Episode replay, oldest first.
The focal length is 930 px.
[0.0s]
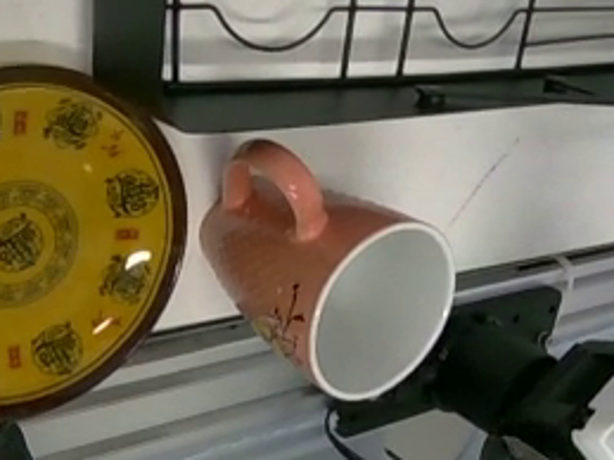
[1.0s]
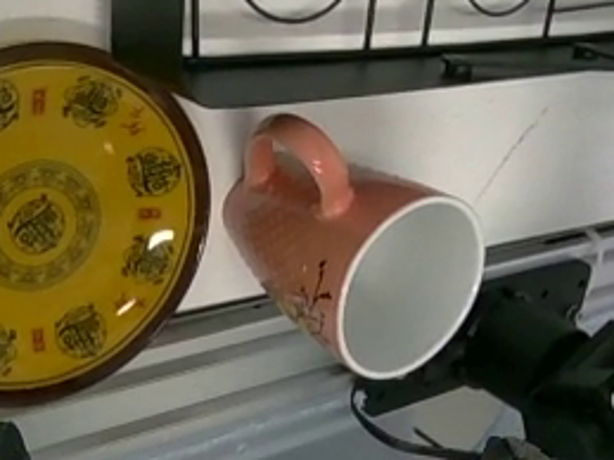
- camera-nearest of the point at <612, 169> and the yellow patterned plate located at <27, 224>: The yellow patterned plate located at <27, 224>.
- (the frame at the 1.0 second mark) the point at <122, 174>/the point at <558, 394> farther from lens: The point at <558, 394>.
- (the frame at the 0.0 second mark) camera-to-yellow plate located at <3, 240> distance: 38 cm.
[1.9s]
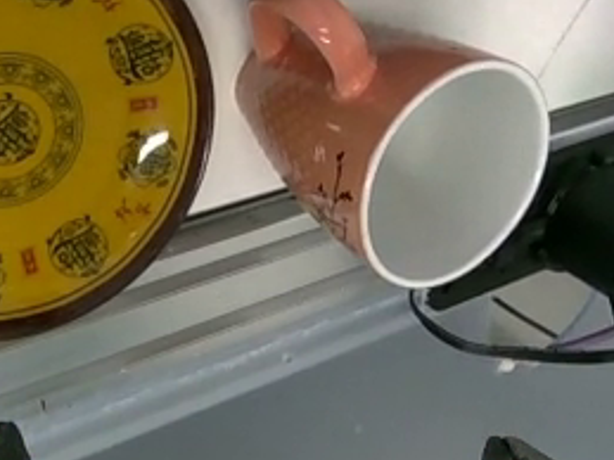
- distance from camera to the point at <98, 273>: 36 cm.
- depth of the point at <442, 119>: 35 cm.
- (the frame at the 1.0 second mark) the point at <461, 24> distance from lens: 46 cm.
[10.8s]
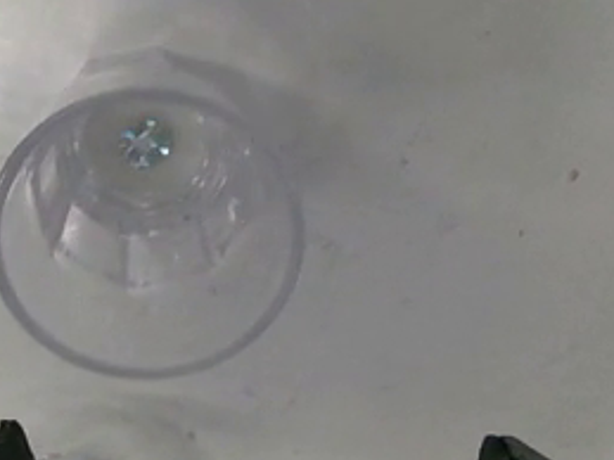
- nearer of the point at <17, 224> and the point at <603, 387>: The point at <17, 224>.
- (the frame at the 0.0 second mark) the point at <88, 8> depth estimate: 37 cm.
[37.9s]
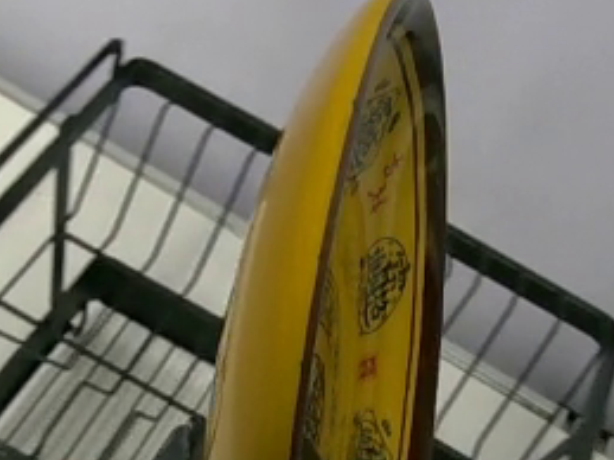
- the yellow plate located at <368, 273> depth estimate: 20 cm.
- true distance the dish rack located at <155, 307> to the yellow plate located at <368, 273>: 42 cm.
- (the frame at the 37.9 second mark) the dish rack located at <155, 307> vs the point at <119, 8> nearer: The dish rack located at <155, 307>.
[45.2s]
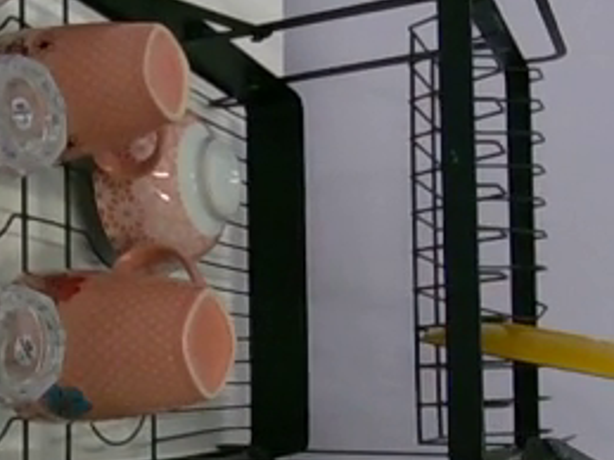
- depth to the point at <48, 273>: 48 cm.
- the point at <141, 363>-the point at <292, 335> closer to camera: The point at <141, 363>.
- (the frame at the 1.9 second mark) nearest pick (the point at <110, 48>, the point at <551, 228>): The point at <110, 48>.
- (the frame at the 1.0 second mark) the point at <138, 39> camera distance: 33 cm.
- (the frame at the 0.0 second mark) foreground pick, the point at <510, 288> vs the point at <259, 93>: The point at <259, 93>.
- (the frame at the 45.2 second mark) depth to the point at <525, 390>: 64 cm.
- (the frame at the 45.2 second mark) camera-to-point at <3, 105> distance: 38 cm.
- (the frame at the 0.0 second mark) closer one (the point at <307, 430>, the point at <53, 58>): The point at <53, 58>.
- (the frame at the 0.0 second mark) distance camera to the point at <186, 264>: 45 cm.
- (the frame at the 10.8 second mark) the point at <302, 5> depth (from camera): 25 cm.
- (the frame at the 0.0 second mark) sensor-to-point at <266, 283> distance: 39 cm.
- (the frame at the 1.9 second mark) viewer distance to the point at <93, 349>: 39 cm.
